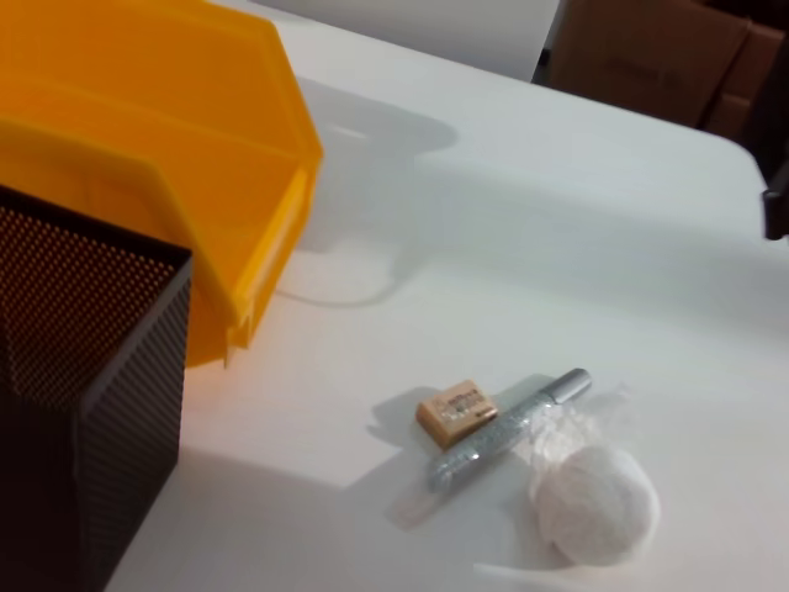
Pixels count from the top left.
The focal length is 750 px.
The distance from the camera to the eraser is 343 mm.
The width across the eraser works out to 22 mm.
